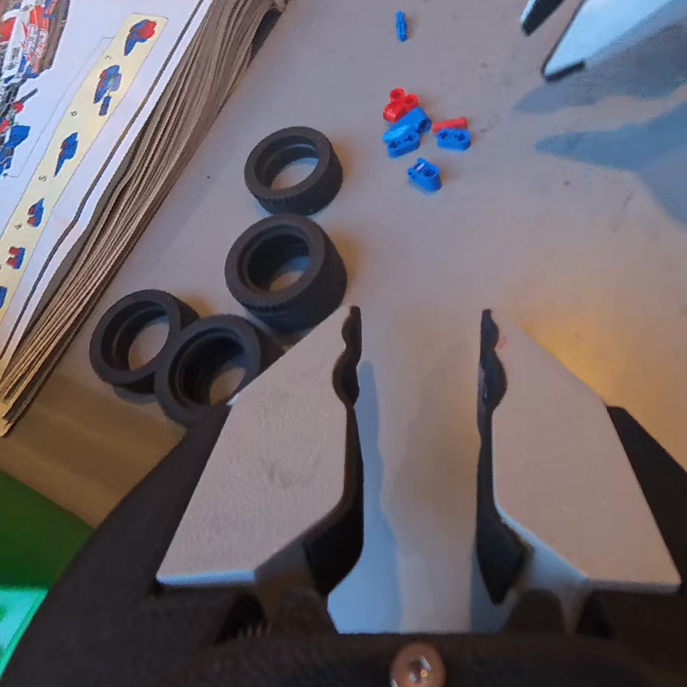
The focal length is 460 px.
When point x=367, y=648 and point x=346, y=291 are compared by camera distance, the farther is point x=346, y=291.
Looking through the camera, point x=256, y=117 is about 25.5cm away.
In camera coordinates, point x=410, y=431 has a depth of 16.0cm.
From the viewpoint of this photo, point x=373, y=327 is 18.2cm away.
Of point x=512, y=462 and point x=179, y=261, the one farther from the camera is point x=179, y=261.
